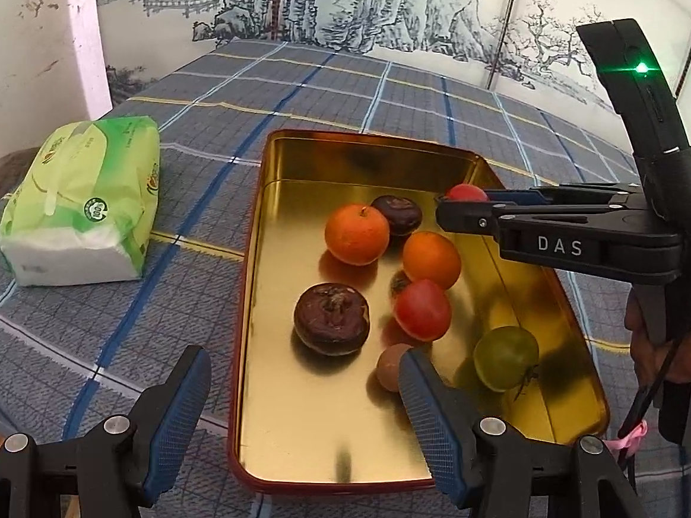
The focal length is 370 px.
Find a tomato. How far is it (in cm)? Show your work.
Position in the image: (421, 309)
Edges: (404, 331), (443, 292)
Size in pixels = √((443 - 404)² + (331 - 292)²) = 55 px
Actual size ≈ 3.0 cm
Distance from the camera = focal length · actual size / size in pixels = 370 · 3.0 / 55 = 20.2 cm
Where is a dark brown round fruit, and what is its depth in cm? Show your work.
Position in the image: (332, 320)
Edges: (294, 319), (368, 319)
Size in pixels = 368 - 294 = 74 px
Actual size ≈ 3.9 cm
Distance from the camera = focal length · actual size / size in pixels = 370 · 3.9 / 74 = 19.5 cm
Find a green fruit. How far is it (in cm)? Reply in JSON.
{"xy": [507, 352], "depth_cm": 16.5}
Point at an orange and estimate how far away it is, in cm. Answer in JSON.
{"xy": [431, 255], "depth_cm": 21.0}
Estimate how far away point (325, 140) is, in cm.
26.8
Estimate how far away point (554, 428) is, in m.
0.157
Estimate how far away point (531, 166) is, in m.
0.379
